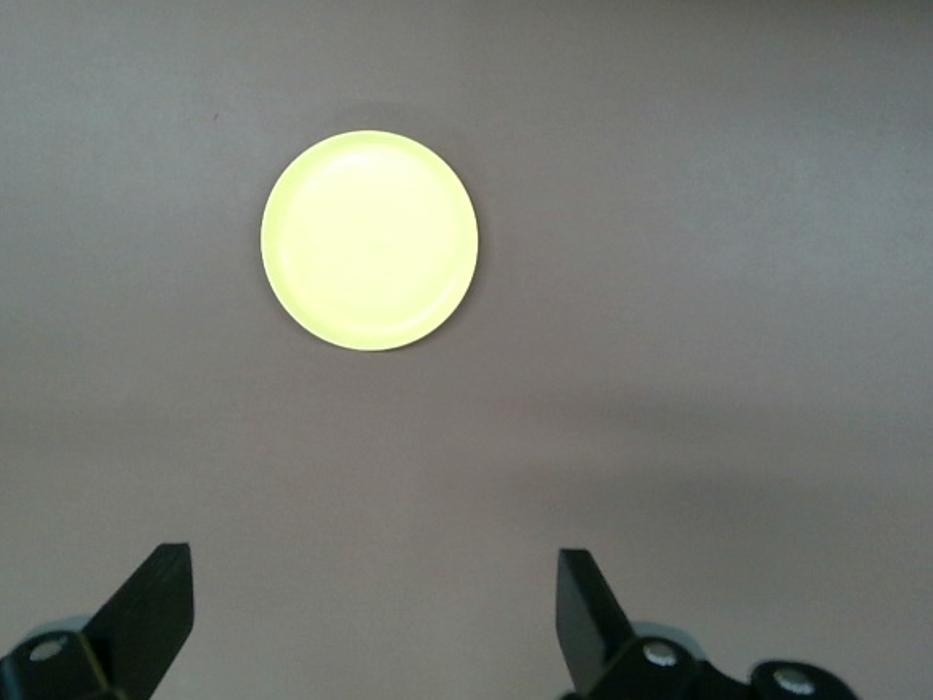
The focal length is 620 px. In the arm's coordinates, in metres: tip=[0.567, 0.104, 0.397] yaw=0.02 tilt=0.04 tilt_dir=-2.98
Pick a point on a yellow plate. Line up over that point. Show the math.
Yellow plate: pixel (369, 242)
Spot straight below the gripper: (423, 350)
Offset right in the image ≈ -0.045 m
Offset up in the image ≈ 0.095 m
Image right, in the arm's axes = (cos(yaw), sin(yaw)) = (cos(0.02), sin(0.02)) = (1.000, 0.020)
Image up, in the arm's axes = (-sin(yaw), cos(yaw)) = (-0.020, 1.000)
Move = offset right × image right + offset up × image up = -0.045 × (1.000, 0.020) + 0.095 × (-0.020, 1.000) = (-0.047, 0.094) m
Target = tip + move = (0.567, 0.104) + (-0.047, 0.094) = (0.520, 0.198) m
Distance to move = √((-0.047)² + 0.094²) = 0.105 m
Lined up already (within 0.02 m)? 0.105 ≥ 0.02, so no
